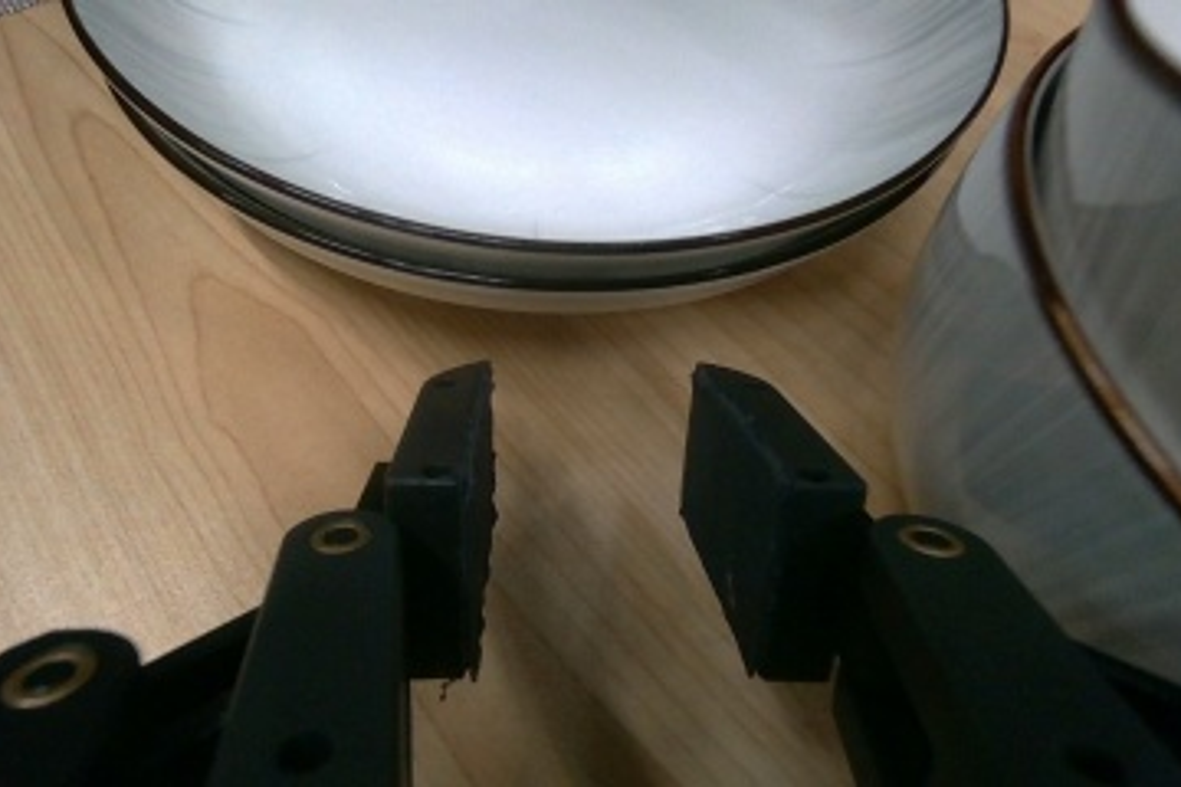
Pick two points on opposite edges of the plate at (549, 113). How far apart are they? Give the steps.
Actual size ≈ 11.8 cm
Edge pixels: (175, 139), (953, 139)
Size in pixels = 953 − 175 = 778 px
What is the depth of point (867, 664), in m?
0.068
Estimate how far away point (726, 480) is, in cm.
8.3
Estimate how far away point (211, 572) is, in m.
0.111
